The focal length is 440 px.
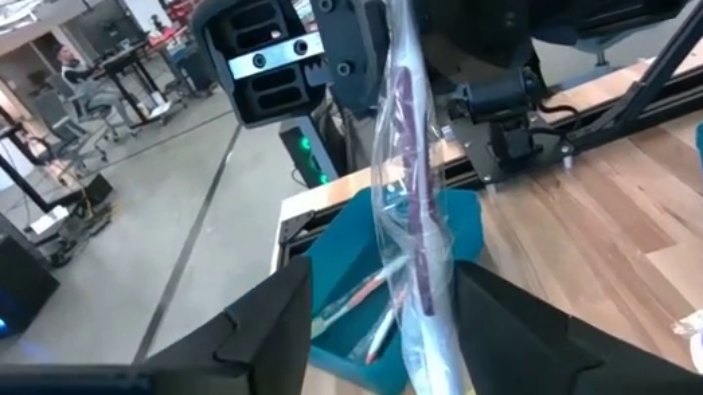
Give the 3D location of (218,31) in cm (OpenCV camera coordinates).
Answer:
(-6.0, -7.4, 19.5)

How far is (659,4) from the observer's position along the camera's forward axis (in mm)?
167

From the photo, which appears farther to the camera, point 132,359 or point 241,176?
point 241,176

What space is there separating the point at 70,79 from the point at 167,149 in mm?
1400

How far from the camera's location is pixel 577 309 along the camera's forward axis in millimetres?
421

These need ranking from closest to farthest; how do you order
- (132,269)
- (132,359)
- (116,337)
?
(132,359)
(116,337)
(132,269)

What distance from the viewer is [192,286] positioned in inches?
93.57

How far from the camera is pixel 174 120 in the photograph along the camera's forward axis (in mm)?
5410

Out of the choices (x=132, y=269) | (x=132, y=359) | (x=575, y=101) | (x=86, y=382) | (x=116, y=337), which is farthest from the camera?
(x=132, y=269)

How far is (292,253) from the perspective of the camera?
66.3 centimetres

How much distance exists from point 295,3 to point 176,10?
556.8cm

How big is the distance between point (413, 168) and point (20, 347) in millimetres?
3319

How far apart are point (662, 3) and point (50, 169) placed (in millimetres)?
5311

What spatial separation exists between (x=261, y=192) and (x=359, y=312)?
2539mm

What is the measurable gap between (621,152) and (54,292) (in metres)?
3.54

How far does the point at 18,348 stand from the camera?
2.56 meters

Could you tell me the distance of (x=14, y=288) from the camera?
274.2 cm

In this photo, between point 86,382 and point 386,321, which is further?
point 386,321

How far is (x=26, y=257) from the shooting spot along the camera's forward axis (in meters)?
2.90

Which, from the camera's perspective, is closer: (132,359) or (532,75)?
(532,75)

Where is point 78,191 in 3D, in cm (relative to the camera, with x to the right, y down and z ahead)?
(-243.8, -5.4, 382.0)

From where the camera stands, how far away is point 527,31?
15.9 cm

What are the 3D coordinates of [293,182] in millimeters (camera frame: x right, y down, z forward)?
(-390, -102, 2927)
